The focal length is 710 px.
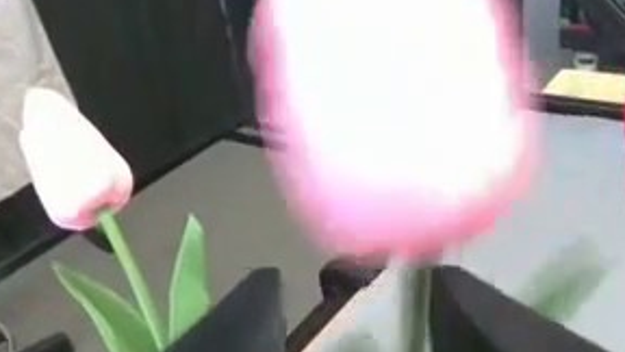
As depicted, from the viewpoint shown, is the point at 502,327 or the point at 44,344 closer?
the point at 502,327

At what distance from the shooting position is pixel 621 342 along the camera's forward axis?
0.474 metres

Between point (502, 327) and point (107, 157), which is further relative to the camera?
point (107, 157)

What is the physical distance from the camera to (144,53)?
94.65 inches

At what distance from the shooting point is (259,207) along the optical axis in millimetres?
2236

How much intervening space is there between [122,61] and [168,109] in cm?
27.3

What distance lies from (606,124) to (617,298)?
0.826ft

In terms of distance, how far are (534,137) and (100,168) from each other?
574 mm

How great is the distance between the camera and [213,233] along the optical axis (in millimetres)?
2144

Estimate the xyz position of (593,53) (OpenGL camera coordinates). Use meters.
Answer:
(1.098, 0.480, -2.774)

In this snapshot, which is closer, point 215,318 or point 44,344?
point 215,318

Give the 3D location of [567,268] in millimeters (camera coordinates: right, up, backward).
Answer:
(196, -71, -544)

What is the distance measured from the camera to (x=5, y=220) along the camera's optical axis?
207.8 centimetres

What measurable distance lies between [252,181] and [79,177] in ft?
7.137

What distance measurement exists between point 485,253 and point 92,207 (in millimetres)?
417

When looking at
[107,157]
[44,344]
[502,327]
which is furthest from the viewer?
[44,344]

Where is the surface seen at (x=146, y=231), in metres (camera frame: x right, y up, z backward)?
(-0.527, -0.175, -2.203)

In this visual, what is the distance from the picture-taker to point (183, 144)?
2.640 meters

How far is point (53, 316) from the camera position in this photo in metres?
1.862

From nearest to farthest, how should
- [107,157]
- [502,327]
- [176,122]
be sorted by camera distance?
[502,327], [107,157], [176,122]

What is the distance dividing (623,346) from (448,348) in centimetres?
43.4

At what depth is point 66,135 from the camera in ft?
0.733

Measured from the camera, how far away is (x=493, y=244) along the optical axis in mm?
583
